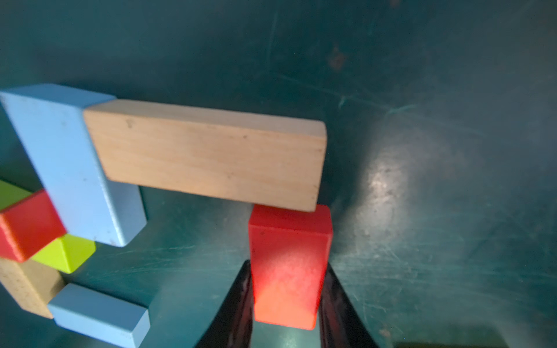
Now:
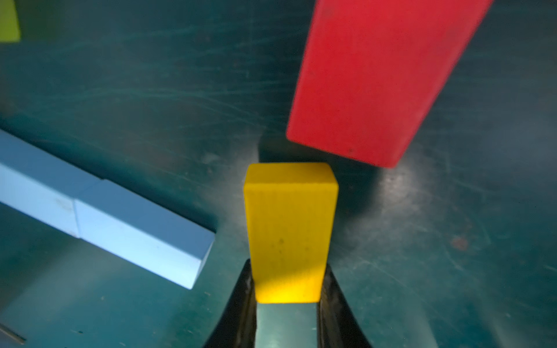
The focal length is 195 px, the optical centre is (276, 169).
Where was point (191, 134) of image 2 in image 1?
[199, 294]
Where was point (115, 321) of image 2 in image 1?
out of view
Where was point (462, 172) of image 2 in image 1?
[365, 306]
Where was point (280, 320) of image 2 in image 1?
out of view
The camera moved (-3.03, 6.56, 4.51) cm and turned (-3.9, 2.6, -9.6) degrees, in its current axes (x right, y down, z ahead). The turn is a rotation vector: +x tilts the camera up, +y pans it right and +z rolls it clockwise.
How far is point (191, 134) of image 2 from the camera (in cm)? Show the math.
Match in image 1: (199, 294)
Lens distortion: small, but non-square pixels can throw off triangulation
Depth by eye ≈ 7.5 cm
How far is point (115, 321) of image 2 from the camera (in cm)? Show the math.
Match in image 1: out of view, so can't triangulate
Depth by eye ≈ 17.8 cm
